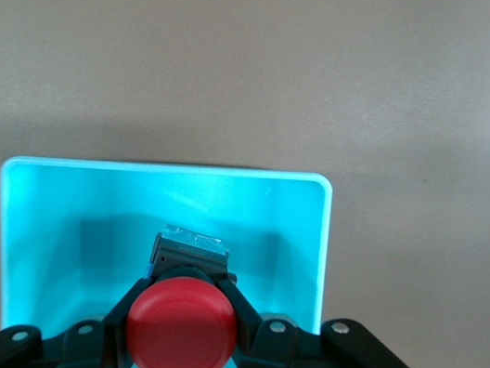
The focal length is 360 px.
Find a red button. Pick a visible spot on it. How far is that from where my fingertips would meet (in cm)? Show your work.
Where the fingertips would meet: pixel (186, 297), depth ~ 16.4 cm
Red button: pixel (182, 328), depth ~ 11.0 cm
Ahead = object depth - fingertip depth = 11.0 - 16.4 = -5.4 cm
Right of the fingertips ~ 0.2 cm
Down from the fingertips ~ -1.1 cm
Straight-line distance = sqrt(ahead**2 + right**2 + down**2) = sqrt((-5.4)**2 + 0.2**2 + (-1.1)**2) = 5.5 cm
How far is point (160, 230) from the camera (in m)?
0.234
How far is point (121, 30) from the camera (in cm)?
22.0
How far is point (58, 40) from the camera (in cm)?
22.1
